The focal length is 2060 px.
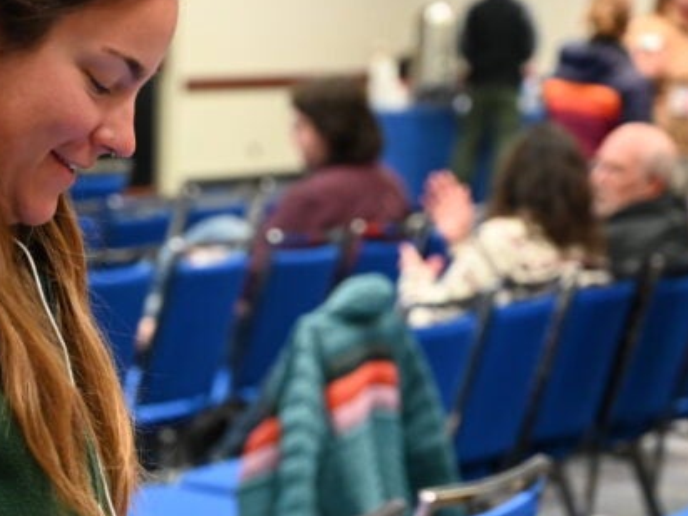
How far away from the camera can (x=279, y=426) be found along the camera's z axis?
3.46 m

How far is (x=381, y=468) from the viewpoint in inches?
136

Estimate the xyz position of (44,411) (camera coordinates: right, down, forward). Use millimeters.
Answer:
(-226, 116, 1550)

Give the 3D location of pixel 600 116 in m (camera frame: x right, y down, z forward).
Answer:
(1.15, -0.63, 9.26)

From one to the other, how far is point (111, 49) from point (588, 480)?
466 cm

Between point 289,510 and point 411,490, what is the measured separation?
26 centimetres

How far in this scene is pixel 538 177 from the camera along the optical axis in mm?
5649

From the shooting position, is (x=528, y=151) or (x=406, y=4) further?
(x=406, y=4)

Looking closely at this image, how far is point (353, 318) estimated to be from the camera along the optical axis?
3410 millimetres

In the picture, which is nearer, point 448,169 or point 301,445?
point 301,445

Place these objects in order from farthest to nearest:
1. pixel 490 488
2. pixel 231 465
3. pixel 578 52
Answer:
pixel 578 52
pixel 231 465
pixel 490 488

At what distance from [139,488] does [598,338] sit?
3.47 meters

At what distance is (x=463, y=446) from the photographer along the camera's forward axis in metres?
4.97

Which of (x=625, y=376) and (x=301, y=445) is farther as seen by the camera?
(x=625, y=376)

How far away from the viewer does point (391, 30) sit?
17044mm

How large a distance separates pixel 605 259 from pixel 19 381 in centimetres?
429

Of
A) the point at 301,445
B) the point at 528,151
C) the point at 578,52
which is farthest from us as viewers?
the point at 578,52

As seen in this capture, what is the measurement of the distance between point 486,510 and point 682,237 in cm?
326

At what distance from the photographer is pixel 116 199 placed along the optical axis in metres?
8.08

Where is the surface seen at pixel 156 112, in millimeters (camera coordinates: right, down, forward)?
(-1295, -999, 14245)

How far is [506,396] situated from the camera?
5.03 metres

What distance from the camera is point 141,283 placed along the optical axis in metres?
5.11

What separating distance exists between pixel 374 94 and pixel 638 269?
935 centimetres
